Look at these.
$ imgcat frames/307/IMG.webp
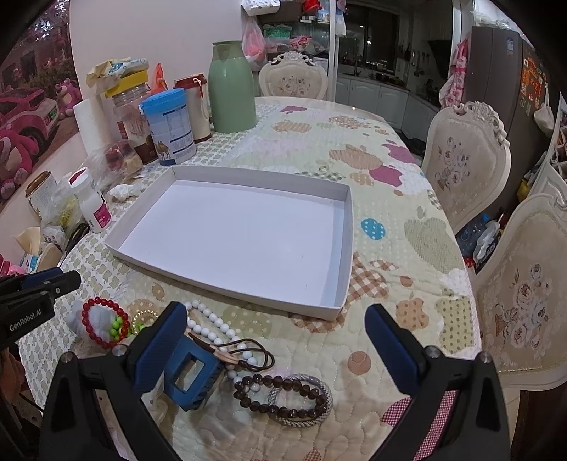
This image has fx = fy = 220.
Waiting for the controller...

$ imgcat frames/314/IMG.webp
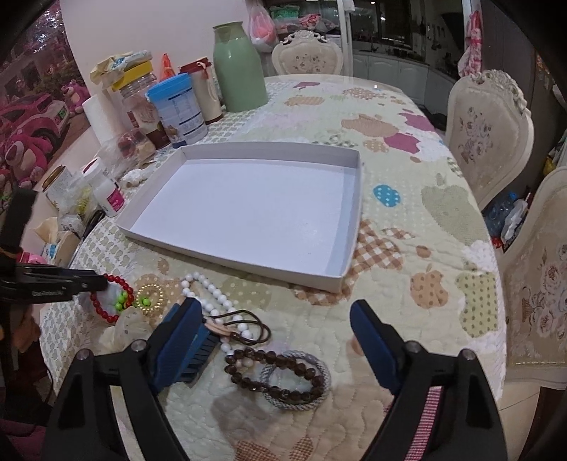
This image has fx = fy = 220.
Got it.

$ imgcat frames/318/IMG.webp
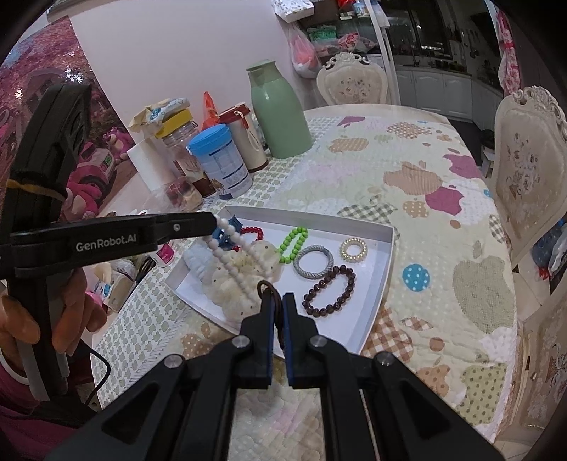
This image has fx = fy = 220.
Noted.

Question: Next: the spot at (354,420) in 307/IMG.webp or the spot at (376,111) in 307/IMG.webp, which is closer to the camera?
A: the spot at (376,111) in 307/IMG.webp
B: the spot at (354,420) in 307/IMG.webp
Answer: B

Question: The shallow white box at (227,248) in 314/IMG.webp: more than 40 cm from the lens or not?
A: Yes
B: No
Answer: B

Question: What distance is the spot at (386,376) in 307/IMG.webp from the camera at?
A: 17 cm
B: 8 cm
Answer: A

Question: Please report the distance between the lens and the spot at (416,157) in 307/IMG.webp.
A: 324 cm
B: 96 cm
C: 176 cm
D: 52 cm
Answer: C

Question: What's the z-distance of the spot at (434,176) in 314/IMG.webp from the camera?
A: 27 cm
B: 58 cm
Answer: A

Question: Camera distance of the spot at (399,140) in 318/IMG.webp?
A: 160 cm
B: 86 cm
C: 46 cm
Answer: C

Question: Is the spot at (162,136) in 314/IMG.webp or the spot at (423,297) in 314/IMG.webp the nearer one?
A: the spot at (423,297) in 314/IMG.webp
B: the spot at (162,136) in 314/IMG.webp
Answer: A

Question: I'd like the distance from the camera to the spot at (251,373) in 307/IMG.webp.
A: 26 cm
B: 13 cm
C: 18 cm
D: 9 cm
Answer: C

